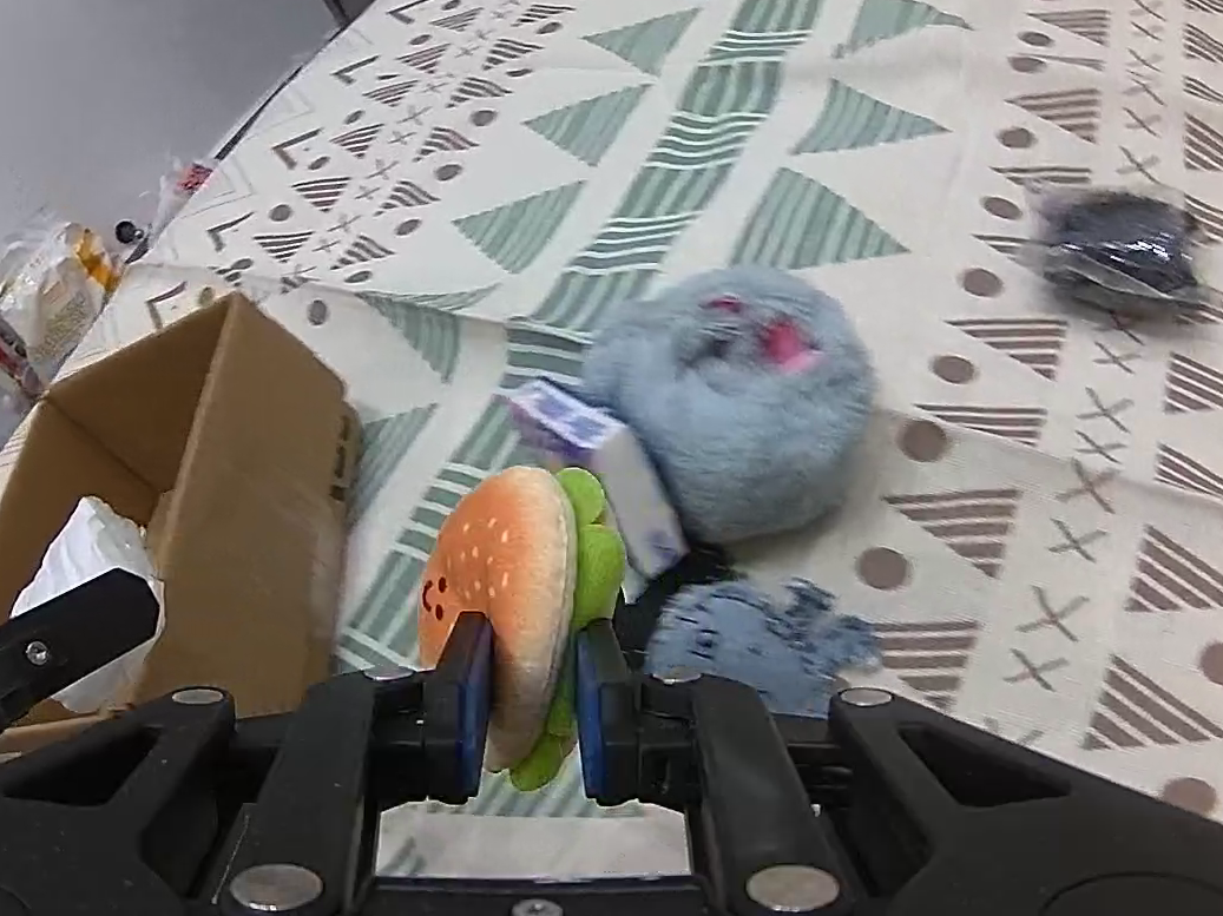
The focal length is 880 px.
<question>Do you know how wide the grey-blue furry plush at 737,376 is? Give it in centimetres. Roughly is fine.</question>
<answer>8 cm</answer>
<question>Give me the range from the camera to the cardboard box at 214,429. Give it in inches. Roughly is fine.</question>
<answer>13 in</answer>
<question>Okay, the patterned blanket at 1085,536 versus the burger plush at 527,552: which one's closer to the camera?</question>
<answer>The burger plush</answer>
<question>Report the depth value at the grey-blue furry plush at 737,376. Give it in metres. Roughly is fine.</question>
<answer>0.28 m</answer>
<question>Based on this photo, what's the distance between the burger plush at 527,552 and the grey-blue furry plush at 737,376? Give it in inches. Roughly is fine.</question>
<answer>6 in</answer>
